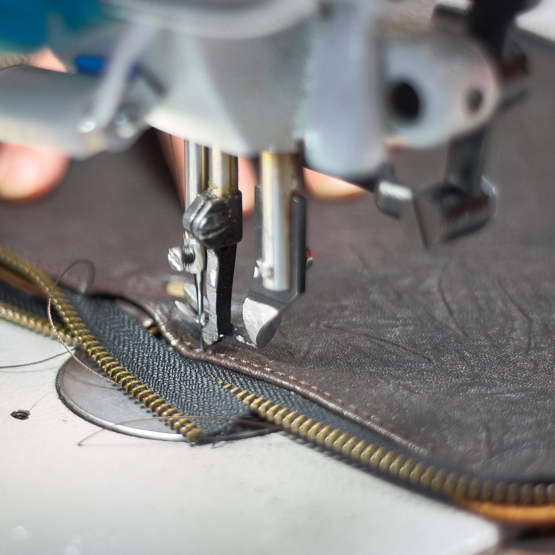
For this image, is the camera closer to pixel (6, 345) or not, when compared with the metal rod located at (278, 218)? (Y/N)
N.
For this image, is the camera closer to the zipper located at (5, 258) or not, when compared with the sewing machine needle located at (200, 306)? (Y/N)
N.
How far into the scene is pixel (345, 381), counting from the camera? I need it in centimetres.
31.3 cm.
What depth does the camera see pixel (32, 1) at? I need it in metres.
0.294 m.
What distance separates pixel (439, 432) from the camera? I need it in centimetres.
29.4 cm.
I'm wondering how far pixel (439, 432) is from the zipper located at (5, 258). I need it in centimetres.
13.7 cm.
